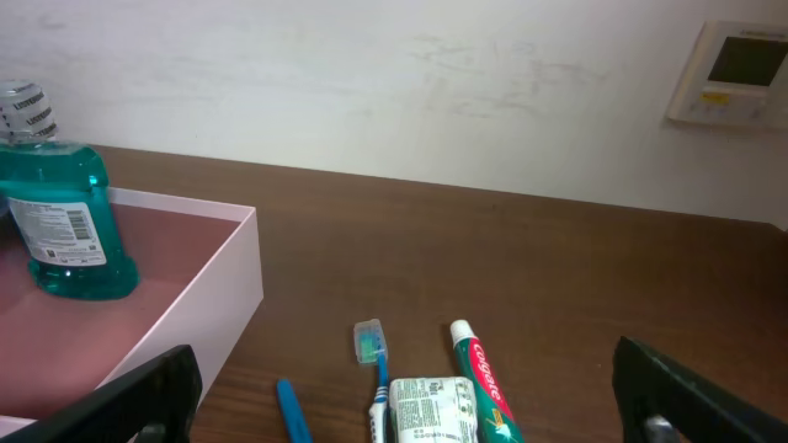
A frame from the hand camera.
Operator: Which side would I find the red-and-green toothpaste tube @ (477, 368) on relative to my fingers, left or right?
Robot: Right
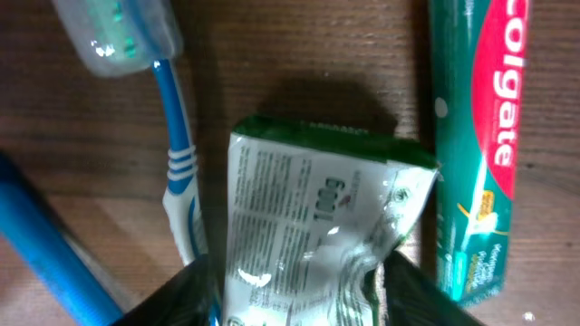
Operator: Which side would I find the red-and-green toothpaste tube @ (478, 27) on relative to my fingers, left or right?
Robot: Right
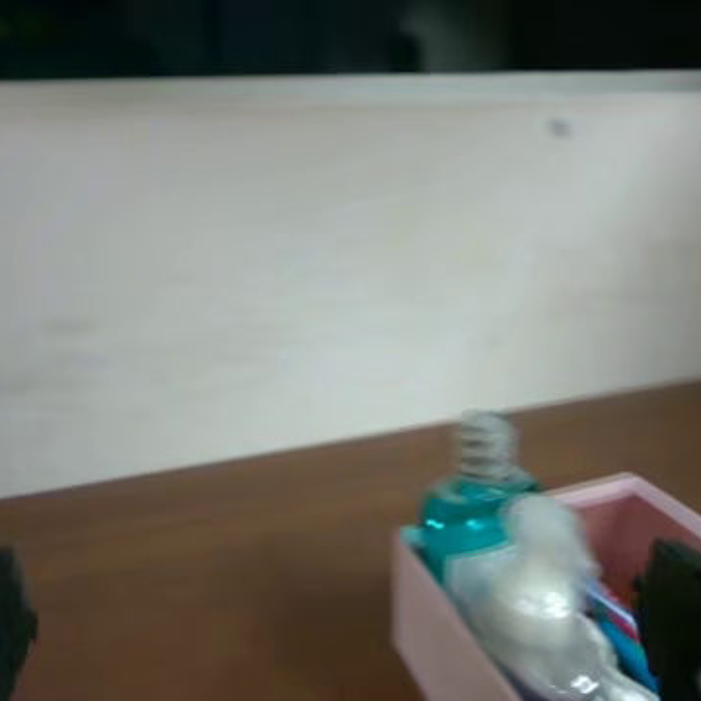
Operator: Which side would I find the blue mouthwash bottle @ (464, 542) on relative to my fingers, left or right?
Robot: Right
